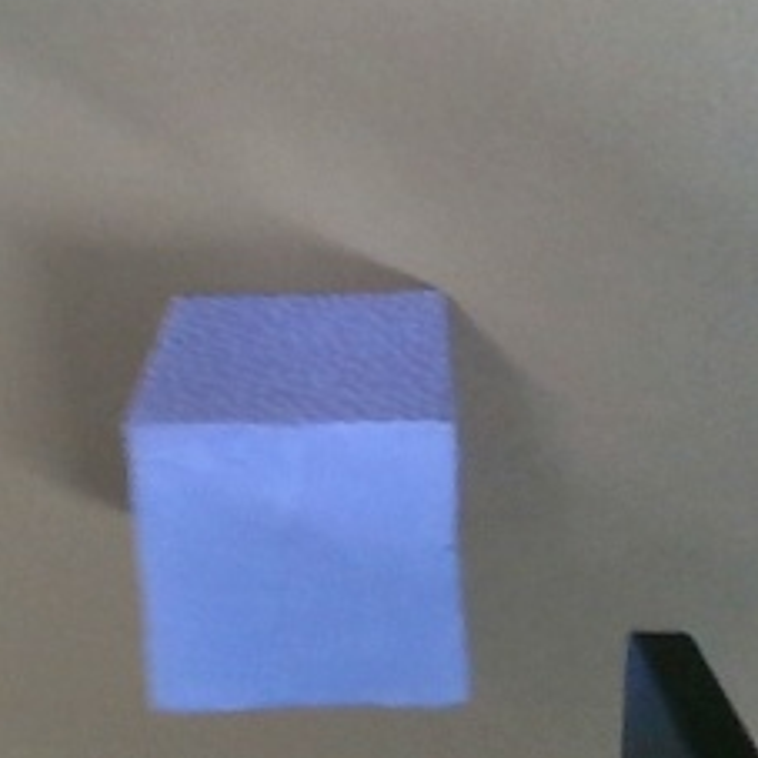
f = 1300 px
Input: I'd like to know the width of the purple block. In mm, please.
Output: 59 mm.
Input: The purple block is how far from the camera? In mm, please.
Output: 234 mm.
